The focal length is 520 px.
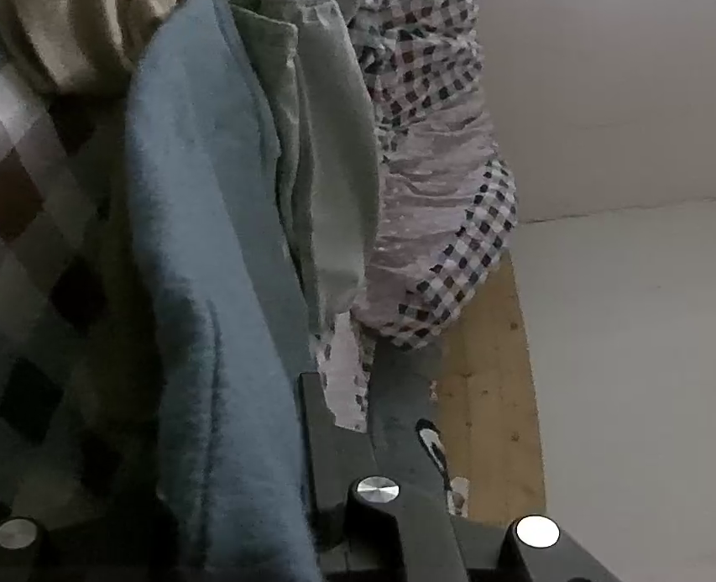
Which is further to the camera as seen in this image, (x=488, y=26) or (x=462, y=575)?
(x=488, y=26)

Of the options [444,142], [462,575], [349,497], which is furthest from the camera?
[444,142]

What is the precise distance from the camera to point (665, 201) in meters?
1.710

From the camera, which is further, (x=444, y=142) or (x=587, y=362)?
(x=587, y=362)

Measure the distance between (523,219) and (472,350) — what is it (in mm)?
613

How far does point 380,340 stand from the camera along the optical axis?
117.8 centimetres

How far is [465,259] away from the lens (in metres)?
1.029

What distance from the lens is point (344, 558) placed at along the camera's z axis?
0.076 m

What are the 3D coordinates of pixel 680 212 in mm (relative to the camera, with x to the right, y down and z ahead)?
(1267, -269, 1705)

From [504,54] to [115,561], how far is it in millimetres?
1519

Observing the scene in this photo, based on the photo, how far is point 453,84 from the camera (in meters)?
1.039

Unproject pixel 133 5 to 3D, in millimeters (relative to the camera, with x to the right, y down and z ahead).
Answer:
(-100, -133, 196)

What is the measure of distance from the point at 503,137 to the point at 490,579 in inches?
64.04

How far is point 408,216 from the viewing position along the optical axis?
3.262 ft

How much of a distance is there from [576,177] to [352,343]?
3.822ft

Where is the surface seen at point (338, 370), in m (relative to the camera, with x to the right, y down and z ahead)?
(-0.028, 0.121, 0.779)

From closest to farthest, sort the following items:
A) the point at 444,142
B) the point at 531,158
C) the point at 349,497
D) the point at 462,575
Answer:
the point at 462,575, the point at 349,497, the point at 444,142, the point at 531,158

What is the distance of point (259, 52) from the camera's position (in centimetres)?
35.5

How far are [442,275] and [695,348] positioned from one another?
3.272ft

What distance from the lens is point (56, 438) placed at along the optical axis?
0.162 meters

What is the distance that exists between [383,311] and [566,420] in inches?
27.74

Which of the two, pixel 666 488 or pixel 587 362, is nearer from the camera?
pixel 666 488

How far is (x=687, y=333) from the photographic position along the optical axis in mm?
1401
